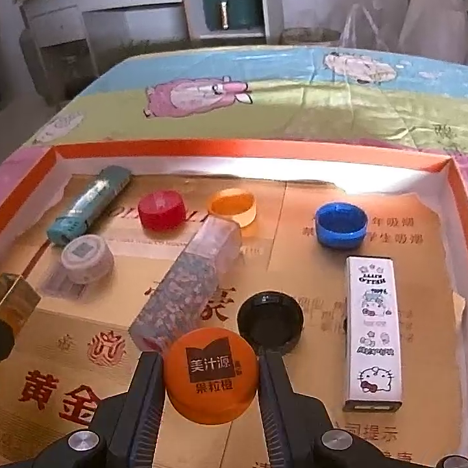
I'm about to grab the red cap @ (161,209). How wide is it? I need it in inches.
1.1 inches
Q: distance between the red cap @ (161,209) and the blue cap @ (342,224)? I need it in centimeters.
11.0 centimeters
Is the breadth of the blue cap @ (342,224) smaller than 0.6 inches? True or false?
False
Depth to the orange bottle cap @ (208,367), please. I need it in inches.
4.7 inches
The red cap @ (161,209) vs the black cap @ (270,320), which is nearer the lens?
The black cap
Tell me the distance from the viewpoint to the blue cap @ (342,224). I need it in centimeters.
22.2 centimeters
